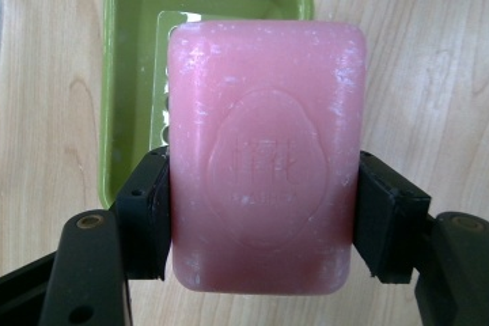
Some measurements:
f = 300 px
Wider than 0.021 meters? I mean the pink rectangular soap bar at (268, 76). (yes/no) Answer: Yes
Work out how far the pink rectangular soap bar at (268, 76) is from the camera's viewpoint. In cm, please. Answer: 6.6 centimeters
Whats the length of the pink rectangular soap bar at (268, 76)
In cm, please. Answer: 6.8 centimeters
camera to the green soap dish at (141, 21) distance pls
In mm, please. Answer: 149 millimeters
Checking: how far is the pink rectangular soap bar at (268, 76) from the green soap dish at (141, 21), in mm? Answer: 111 millimeters
